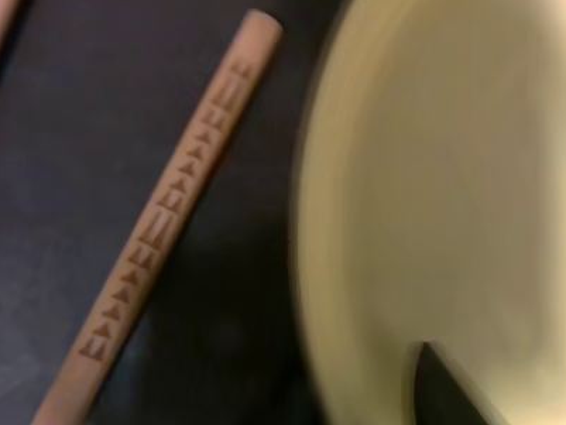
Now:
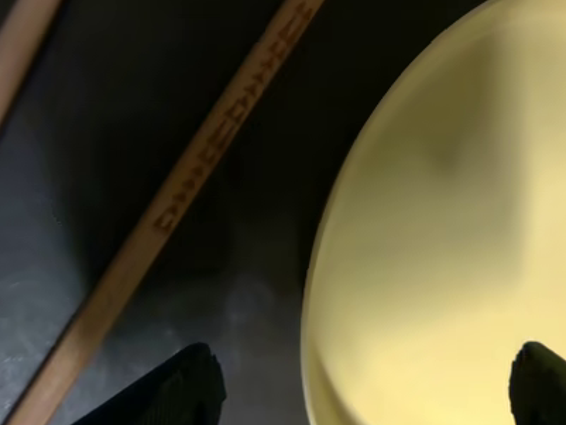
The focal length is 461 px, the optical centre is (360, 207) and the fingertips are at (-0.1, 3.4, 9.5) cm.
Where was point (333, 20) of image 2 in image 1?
[284, 74]
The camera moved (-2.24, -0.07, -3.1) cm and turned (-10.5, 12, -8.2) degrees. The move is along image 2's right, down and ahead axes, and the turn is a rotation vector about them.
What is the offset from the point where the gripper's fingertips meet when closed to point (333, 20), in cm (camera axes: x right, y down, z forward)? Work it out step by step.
Match in image 1: (284, 74)
Lens distortion: small
Corrected for the turn = (284, 74) rotated by (10.5, -12, 8.2) degrees = (199, -53)
Parallax in x = 199 - 333 = -134 px
Pixels from centre = 199 - 360 = -161 px
Depth = (focal length * move right - pixels from centre * move ahead) / parallax = (461 * (-2.24) - (-161) * (-3.1)) / (-134) = (-1032.64 - 499.1) / (-134) = -1531.74 / (-134) = 11.4 cm
Right of the camera = (x - centre x) * depth / focal length = (333 - 360) * 11.4 / 461 = -0.7 cm
Down from the camera = (y - centre y) * depth / focal length = (20 - 207) * 11.4 / 461 = -4.6 cm
Offset = (right, down, depth) - fingertips = (-0.7, -4.6, 11.4) - (-0.1, 3.4, 9.5) = (-0.6, -8.0, 1.9) cm
Between the fingers? no
